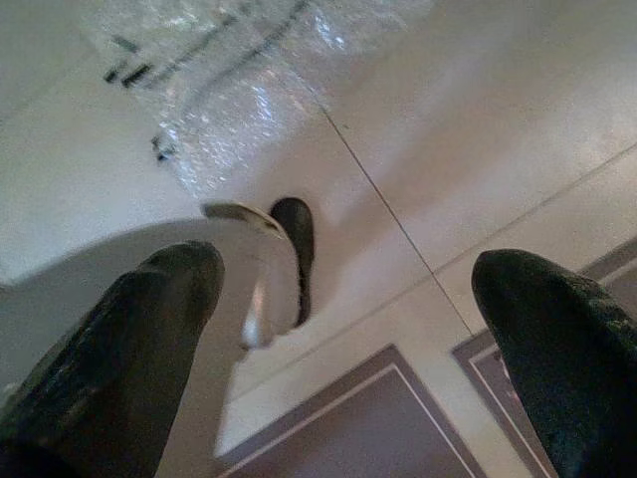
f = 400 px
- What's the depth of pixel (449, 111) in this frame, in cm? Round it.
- 58 centimetres
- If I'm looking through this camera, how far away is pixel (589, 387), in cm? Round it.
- 6 centimetres
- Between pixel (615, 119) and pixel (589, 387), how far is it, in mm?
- 660 millimetres
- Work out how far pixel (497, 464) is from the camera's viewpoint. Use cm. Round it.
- 63 centimetres
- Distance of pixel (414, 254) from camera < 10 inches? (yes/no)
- no
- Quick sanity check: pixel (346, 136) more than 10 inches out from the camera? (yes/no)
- yes
